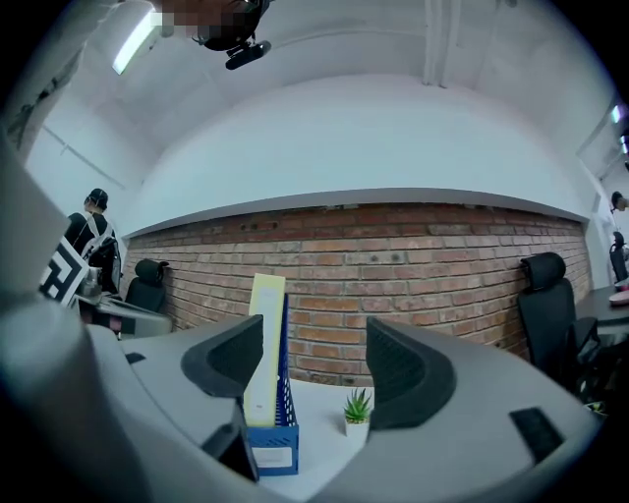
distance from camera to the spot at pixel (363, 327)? 48.3 centimetres.
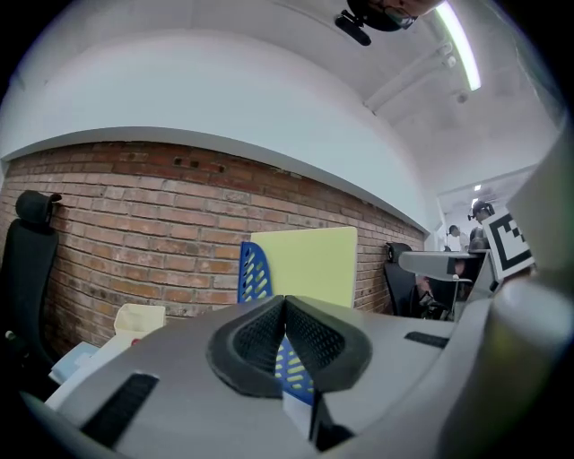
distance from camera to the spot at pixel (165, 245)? 39.2 centimetres.
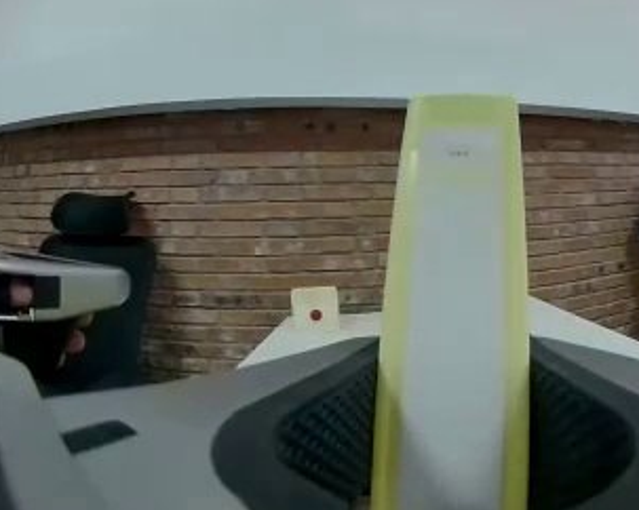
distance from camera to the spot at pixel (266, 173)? 111.5 centimetres.
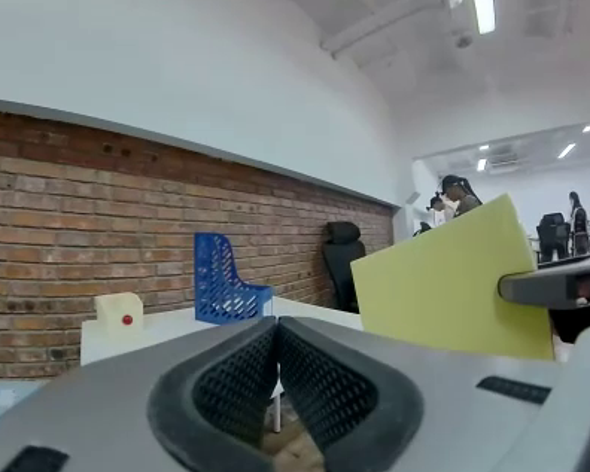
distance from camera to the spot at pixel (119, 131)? 62.2 centimetres.
